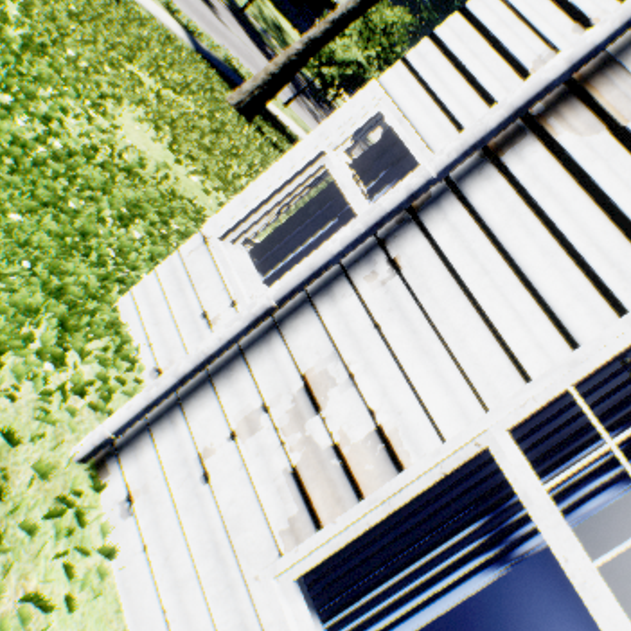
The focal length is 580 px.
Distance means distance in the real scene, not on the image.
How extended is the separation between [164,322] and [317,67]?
2171 cm

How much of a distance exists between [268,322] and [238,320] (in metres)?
0.16

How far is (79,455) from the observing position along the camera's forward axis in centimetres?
343

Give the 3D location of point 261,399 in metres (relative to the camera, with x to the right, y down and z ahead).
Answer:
(-0.24, 0.41, 3.02)

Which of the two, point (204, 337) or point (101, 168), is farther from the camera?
point (101, 168)

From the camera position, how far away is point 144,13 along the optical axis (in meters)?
16.3

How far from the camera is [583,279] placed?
2263 millimetres

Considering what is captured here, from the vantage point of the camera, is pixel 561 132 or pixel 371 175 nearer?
pixel 561 132

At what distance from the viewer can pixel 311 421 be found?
284cm

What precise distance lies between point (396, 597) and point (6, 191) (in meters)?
3.89

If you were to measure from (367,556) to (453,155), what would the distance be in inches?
78.7

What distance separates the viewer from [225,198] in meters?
8.86

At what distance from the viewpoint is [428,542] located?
2.69 metres

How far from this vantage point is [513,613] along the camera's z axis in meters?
6.78

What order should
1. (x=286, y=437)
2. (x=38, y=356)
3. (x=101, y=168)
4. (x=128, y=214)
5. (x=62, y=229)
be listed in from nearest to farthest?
(x=286, y=437), (x=38, y=356), (x=62, y=229), (x=128, y=214), (x=101, y=168)

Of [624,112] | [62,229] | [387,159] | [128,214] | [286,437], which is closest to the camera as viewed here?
[624,112]

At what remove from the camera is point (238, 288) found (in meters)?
3.97

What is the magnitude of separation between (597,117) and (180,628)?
10.1 feet

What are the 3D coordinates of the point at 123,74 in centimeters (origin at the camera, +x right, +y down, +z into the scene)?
(-297, -387, 947)

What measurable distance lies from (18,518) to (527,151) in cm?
292

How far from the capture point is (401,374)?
8.64 ft

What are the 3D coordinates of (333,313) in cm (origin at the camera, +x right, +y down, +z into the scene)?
(11, -2, 290)
